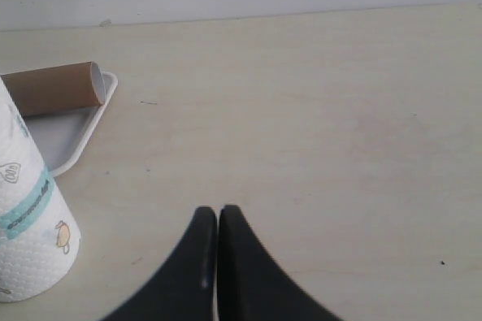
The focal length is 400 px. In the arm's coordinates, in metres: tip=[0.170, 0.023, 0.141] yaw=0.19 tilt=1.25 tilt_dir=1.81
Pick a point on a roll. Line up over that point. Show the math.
Roll: pixel (20, 230)
Going straight down, the gripper lands: below the picture
Offset right in the picture ≈ -0.136 m
Offset up in the picture ≈ 0.083 m
Picture right, in the arm's axes = (cos(yaw), sin(yaw)) = (cos(0.19), sin(0.19)) = (0.982, 0.189)
Picture up, in the arm's axes = (-sin(yaw), cos(yaw)) = (-0.189, 0.982)
Move = offset right × picture right + offset up × picture up = -0.136 × (0.982, 0.189) + 0.083 × (-0.189, 0.982) = (-0.149, 0.056) m
New position = tip + move = (0.170, 0.023) + (-0.149, 0.056) = (0.021, 0.079) m
Distance to move = √((-0.149)² + 0.056²) = 0.159 m
Lined up to begin with (within 0.02 m)? 0.159 ≥ 0.02, so no
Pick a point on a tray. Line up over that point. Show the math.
Tray: pixel (62, 134)
Going straight down, the gripper lands: below the picture
Offset right in the picture ≈ -0.185 m
Offset up in the picture ≈ 0.255 m
Picture right, in the arm's axes = (cos(yaw), sin(yaw)) = (cos(0.19), sin(0.19)) = (0.982, 0.189)
Picture up, in the arm's axes = (-sin(yaw), cos(yaw)) = (-0.189, 0.982)
Move = offset right × picture right + offset up × picture up = -0.185 × (0.982, 0.189) + 0.255 × (-0.189, 0.982) = (-0.230, 0.215) m
New position = tip + move = (0.170, 0.023) + (-0.230, 0.215) = (-0.060, 0.238) m
Distance to move = √((-0.230)² + 0.215²) = 0.315 m
Lined up to begin with (within 0.02 m)? 0.315 ≥ 0.02, so no
